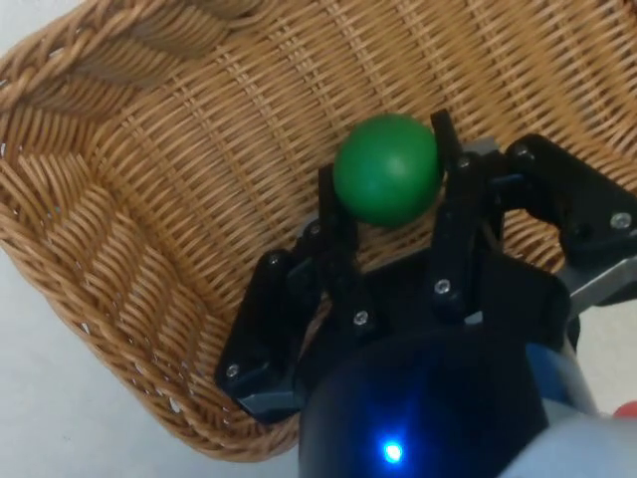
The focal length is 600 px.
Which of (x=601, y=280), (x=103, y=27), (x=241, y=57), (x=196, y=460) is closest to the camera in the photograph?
(x=601, y=280)

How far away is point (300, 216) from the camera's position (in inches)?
11.41

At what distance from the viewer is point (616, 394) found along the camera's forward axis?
0.356 metres

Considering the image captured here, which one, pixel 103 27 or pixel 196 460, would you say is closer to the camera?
pixel 103 27

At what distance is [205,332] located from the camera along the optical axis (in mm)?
295

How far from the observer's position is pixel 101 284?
251 mm

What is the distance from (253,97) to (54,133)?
3.30 inches

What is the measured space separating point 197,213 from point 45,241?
70 millimetres

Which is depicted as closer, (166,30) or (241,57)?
(166,30)

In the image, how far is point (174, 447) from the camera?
0.344 m

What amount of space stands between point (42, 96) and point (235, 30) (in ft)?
0.270

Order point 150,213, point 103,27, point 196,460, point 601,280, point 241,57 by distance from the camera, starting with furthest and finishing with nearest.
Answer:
point 196,460
point 150,213
point 241,57
point 103,27
point 601,280

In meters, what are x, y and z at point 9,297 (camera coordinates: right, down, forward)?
(-0.154, 0.023, 0.302)

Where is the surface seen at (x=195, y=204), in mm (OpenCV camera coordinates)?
(-59, -21, 284)

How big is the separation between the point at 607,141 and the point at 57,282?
0.252 meters

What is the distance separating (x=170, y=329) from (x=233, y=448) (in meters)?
0.060

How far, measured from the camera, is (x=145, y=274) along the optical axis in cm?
27.7

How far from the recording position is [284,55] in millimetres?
265

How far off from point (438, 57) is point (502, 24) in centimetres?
3.1

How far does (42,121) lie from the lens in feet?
0.778

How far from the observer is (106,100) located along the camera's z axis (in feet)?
0.831

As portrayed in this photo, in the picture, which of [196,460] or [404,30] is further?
[196,460]

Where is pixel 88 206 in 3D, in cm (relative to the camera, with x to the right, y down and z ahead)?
(-10.0, -1.9, 26.2)
